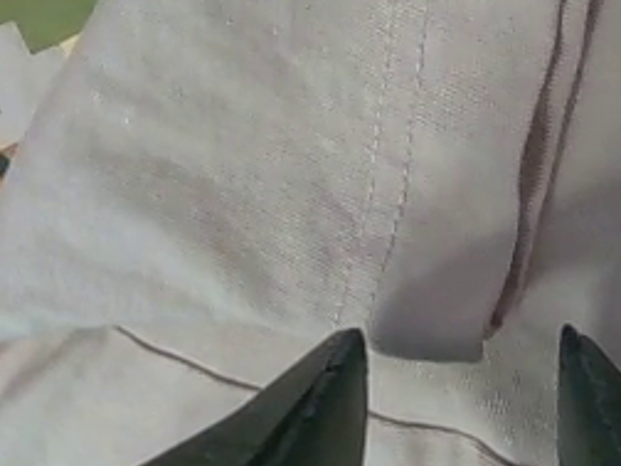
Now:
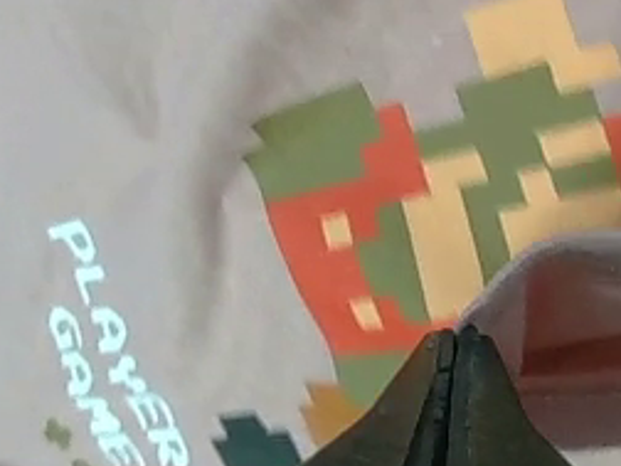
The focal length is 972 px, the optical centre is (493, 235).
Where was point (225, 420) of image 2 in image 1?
out of view
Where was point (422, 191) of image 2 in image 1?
out of view
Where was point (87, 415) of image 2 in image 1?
out of view
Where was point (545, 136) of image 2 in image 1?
out of view
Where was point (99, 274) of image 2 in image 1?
out of view
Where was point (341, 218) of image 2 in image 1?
out of view
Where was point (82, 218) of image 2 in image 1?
out of view
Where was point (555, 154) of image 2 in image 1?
out of view
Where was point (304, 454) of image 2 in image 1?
out of view
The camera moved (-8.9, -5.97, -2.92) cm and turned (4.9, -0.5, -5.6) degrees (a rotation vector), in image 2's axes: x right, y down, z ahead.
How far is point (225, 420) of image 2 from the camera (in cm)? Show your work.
Match in image 1: out of view, so can't triangulate
Estimated depth ≈ 26.4 cm
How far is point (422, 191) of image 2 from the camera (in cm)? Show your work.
Match in image 1: out of view, so can't triangulate
Estimated depth ≈ 20.9 cm
